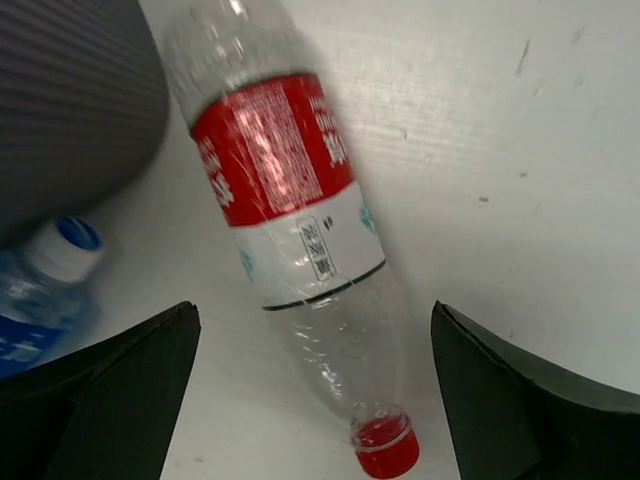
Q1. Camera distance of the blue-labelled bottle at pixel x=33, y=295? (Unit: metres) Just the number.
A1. 0.218

